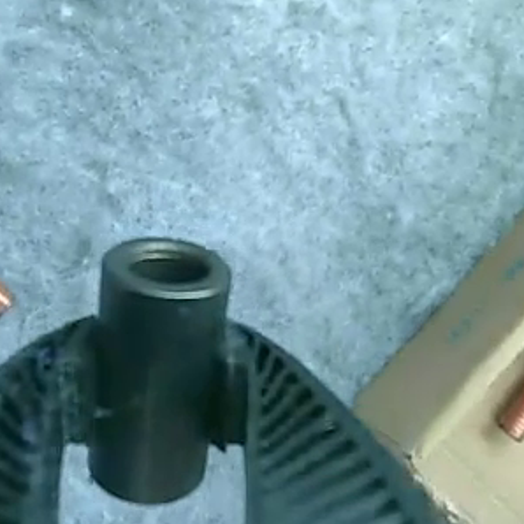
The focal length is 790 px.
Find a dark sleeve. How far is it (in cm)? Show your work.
Location: (160, 387)
Edge pixels: (146, 504), (171, 240)
Size in the image = sqrt((171 - 146)^2 + (504 - 240)^2) = 265 px
Actual size ≈ 4.0 cm
Depth = focal length * actual size / size in the image = 790 * 4.0 / 265 = 11.9 cm
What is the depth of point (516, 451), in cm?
24.5
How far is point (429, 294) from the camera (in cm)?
24.4
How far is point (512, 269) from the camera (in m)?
0.22
